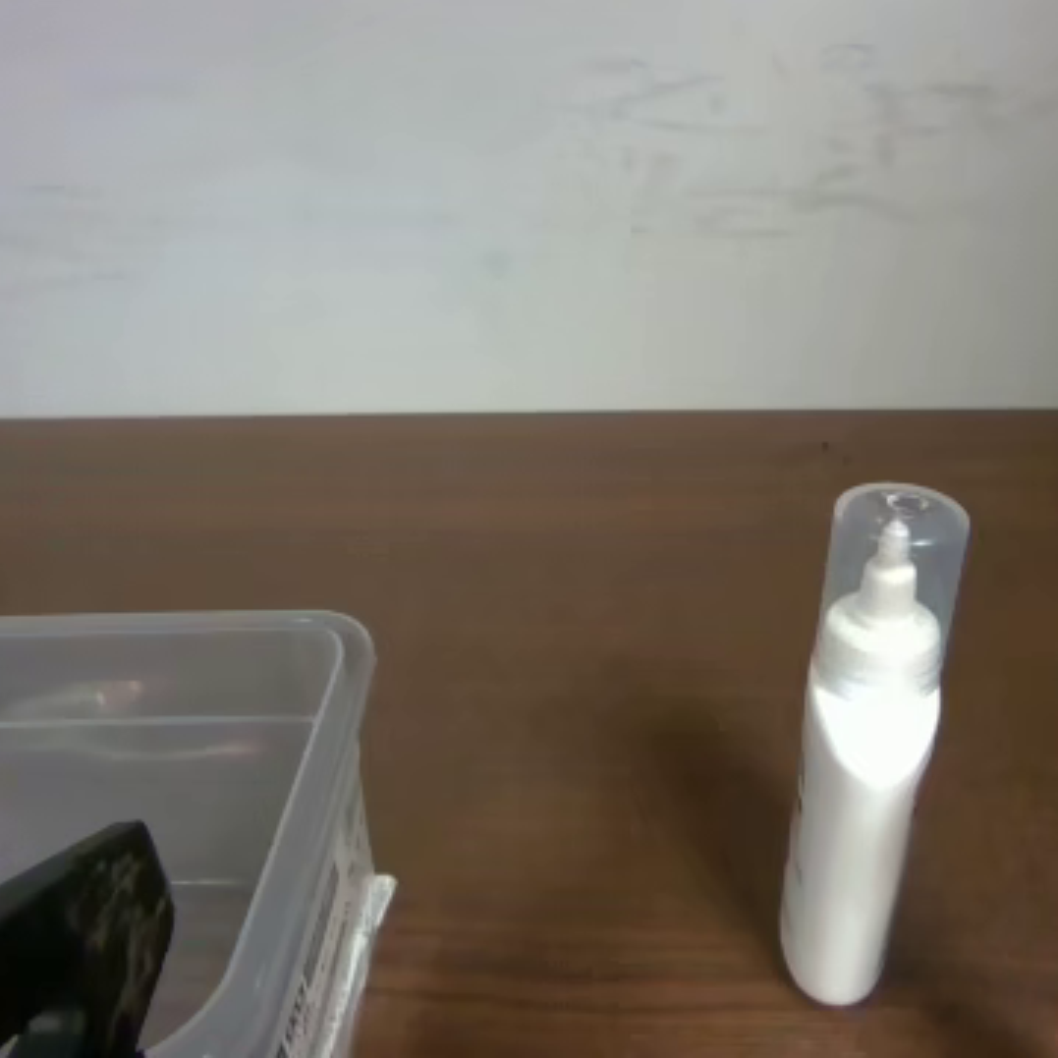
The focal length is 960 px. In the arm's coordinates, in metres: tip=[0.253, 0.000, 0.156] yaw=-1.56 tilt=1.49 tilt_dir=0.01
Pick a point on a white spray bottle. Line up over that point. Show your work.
White spray bottle: at (844, 853)
Spot straight below the gripper: below the picture
Error right in the picture ≈ 0.051 m
Error up in the picture ≈ 0.095 m
Picture right, in the arm's axes = (cos(yaw), sin(yaw)) = (cos(-1.56), sin(-1.56)) = (0.011, -1.000)
Picture up, in the arm's axes = (-sin(yaw), cos(yaw)) = (1.000, 0.011)
Move = error right · picture right + error up · picture up = 0.051 · (0.011, -1.000) + 0.095 · (1.000, 0.011) = (0.096, -0.050) m
Target = tip + move = (0.253, 0.000) + (0.096, -0.050) = (0.349, -0.050) m
Distance to move = √(0.096² + (-0.050)²) = 0.108 m
Lined up before the move (within 0.02 m)? 0.108 ≥ 0.02, so no
